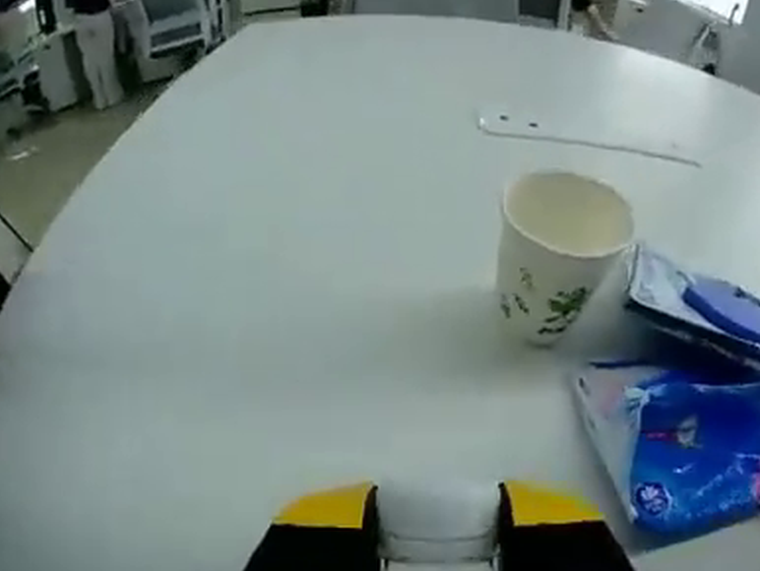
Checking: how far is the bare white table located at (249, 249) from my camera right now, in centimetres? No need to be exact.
27 centimetres.
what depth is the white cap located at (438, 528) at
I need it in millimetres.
92 millimetres.
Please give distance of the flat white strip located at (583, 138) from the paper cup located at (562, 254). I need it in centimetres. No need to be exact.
31 centimetres.
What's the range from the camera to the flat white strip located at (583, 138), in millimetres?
420 millimetres.
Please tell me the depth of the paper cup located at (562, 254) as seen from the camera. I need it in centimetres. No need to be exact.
18 centimetres.
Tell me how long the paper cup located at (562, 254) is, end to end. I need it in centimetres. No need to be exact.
9 centimetres.
